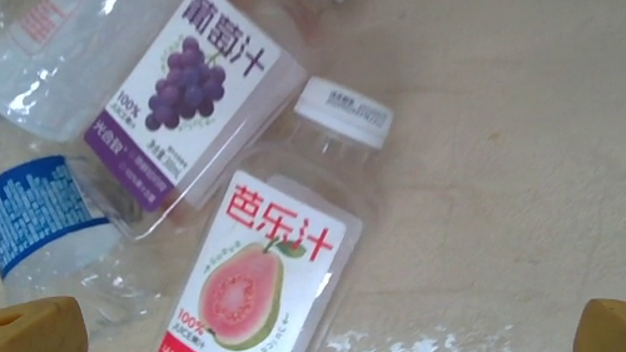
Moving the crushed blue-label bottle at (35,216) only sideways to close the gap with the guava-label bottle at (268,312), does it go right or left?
Right
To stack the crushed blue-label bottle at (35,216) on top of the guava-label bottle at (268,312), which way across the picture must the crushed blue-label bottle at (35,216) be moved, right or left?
Right
